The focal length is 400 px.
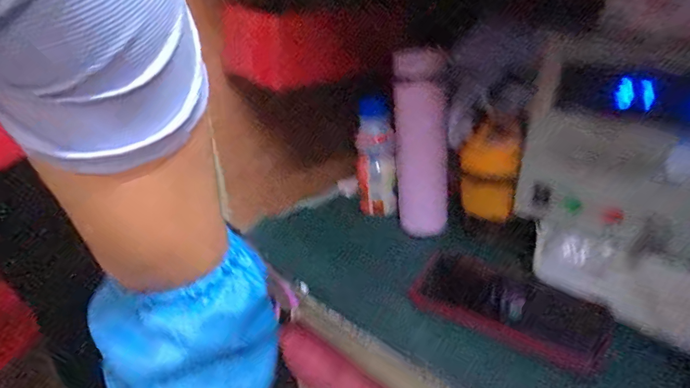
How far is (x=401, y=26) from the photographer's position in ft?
1.38

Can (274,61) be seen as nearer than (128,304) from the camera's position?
No

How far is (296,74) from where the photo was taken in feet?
1.85

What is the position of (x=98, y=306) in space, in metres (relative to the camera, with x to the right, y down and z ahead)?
(-0.150, 0.068, 0.243)

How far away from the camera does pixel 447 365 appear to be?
1.158 feet

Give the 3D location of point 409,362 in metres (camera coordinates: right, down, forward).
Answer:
(0.056, 0.146, 0.349)

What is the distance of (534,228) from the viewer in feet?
1.39

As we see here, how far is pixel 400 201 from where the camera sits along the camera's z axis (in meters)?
0.56

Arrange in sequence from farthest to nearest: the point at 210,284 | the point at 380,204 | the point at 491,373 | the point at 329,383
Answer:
the point at 380,204, the point at 329,383, the point at 491,373, the point at 210,284

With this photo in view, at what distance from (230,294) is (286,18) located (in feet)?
1.27

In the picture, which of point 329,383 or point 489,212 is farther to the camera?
point 329,383

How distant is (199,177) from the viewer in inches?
8.10

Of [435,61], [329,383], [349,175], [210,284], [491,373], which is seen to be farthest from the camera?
[349,175]

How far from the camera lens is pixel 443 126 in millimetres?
489

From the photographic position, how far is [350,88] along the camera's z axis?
0.54 m

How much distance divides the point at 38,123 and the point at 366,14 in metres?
0.36

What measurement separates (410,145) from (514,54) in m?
0.18

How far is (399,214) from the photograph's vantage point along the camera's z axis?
568 millimetres

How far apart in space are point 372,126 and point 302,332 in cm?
29.3

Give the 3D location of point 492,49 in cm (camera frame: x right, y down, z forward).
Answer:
(14.3, -14.0, 38.8)

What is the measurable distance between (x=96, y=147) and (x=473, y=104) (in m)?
0.41

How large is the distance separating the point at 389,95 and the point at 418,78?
0.05 metres

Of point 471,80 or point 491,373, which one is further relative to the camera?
point 471,80
